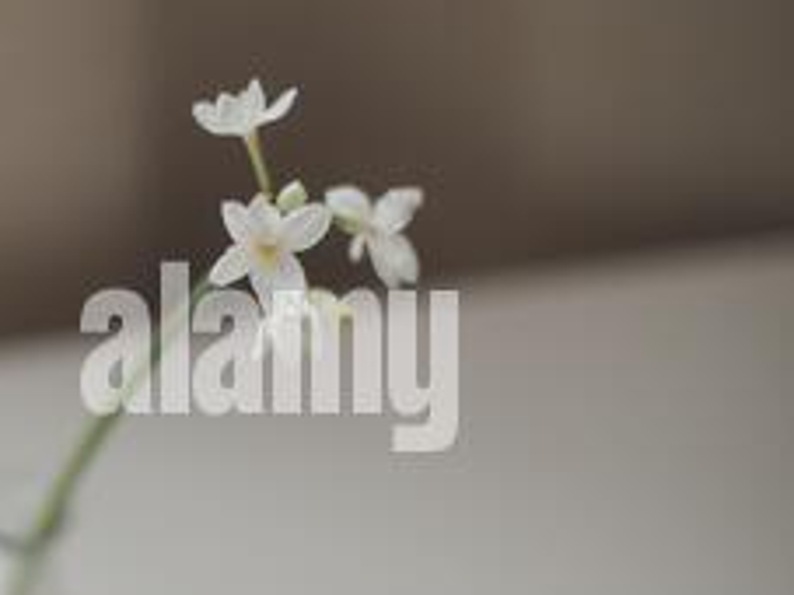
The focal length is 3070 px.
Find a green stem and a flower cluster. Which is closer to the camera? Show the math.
Green stem: pixel (82, 463), depth: about 98.3 cm
Flower cluster: pixel (299, 222), depth: about 87.6 cm
Compare the depths: 87.6 < 98.3
Closer to the camera: flower cluster
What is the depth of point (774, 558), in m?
1.198
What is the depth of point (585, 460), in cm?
126.0
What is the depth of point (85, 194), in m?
1.348
